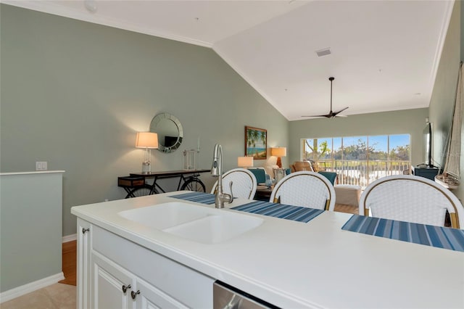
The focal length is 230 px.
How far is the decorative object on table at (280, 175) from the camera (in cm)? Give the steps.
Endpoints: (276, 168), (276, 183)
Actual size ≈ 25.6 cm
Apparent size = 183 − 168 = 15 px
Depth = focal length × actual size / apparent size = 230 × 25.6 / 15 = 392.5 cm
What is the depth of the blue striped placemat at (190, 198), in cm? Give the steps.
Endpoints: (169, 195), (214, 202)
Actual size ≈ 32.6 cm
Apparent size = √((214 − 169)² + (202 − 195)²) = 46 px
Depth = focal length × actual size / apparent size = 230 × 32.6 / 46 = 163.0 cm
